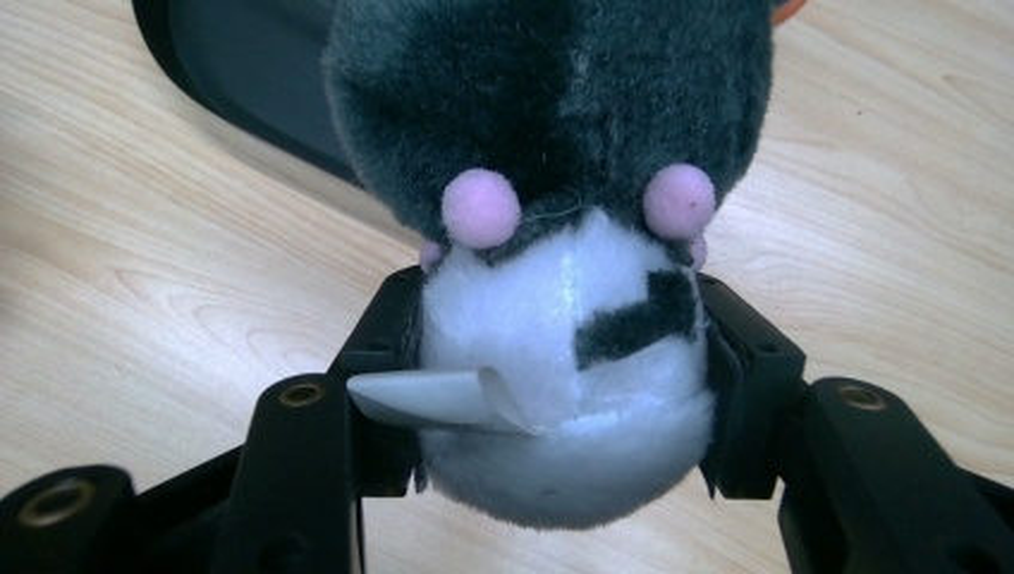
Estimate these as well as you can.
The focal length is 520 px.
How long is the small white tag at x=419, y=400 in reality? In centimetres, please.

2.4 centimeters.

